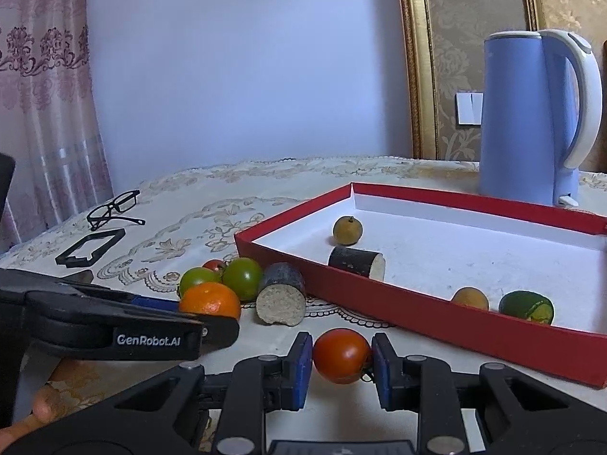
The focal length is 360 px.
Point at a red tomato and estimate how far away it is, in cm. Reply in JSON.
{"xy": [341, 350], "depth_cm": 13.1}
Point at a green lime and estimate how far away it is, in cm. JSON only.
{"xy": [524, 305], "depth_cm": 19.0}
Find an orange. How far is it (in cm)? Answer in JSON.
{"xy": [208, 298], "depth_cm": 23.2}
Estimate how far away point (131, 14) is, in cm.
95.6
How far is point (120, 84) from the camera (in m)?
1.088
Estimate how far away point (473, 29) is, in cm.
78.6
